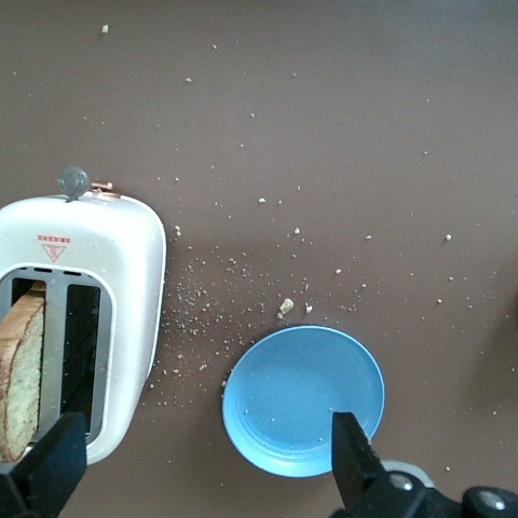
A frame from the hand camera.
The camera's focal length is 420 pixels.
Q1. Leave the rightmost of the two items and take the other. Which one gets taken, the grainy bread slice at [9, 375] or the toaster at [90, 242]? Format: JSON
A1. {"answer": "the grainy bread slice"}

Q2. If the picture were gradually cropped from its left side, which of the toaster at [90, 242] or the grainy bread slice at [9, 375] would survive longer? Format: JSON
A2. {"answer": "the toaster"}

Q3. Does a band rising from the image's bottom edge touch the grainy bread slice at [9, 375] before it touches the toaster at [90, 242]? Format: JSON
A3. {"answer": "yes"}

